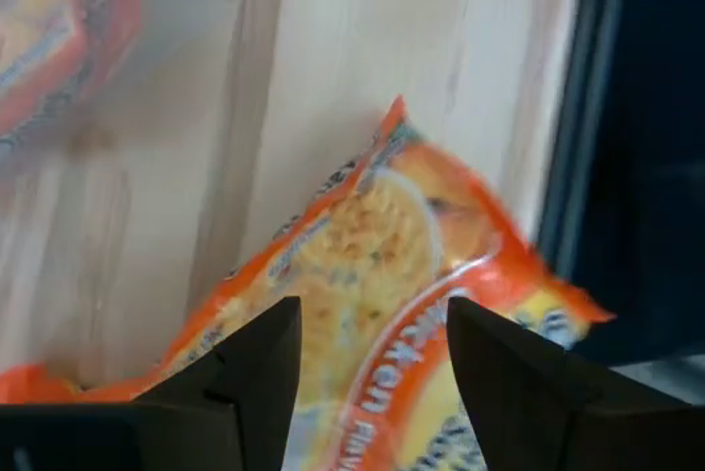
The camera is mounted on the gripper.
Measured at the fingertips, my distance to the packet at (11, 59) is 144 millimetres.
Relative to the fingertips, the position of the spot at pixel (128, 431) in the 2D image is lower.
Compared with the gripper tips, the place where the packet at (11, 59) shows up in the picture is higher.
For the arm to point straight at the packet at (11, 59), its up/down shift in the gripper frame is 65 millimetres up.
